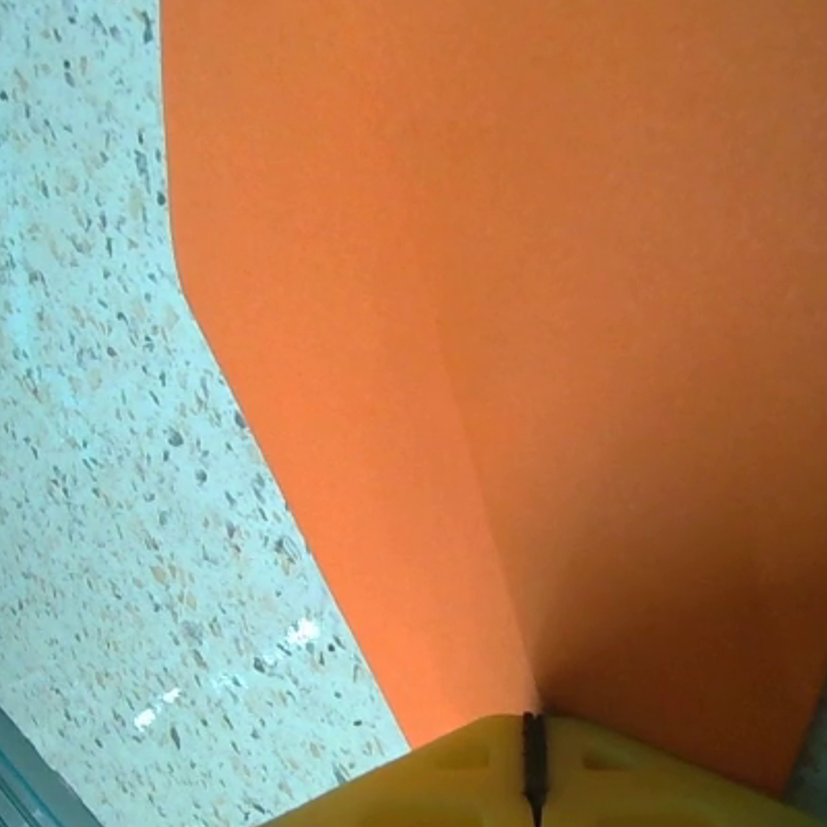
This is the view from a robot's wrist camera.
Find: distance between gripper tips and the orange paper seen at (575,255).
Approximately 57mm
